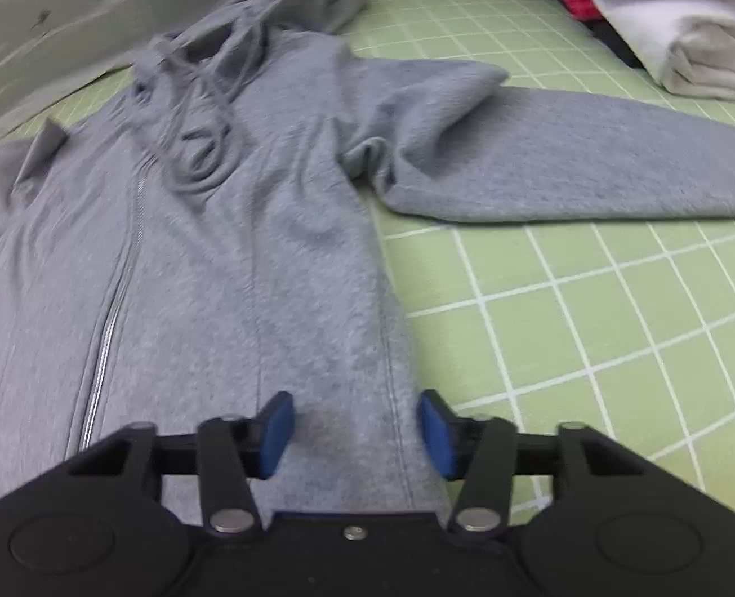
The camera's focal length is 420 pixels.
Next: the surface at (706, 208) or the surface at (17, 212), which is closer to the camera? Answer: surface at (706, 208)
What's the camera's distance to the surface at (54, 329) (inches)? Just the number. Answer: 8.3
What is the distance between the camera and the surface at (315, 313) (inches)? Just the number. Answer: 7.2
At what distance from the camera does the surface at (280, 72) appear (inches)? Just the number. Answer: 11.9
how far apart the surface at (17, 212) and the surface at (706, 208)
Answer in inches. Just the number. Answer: 21.5
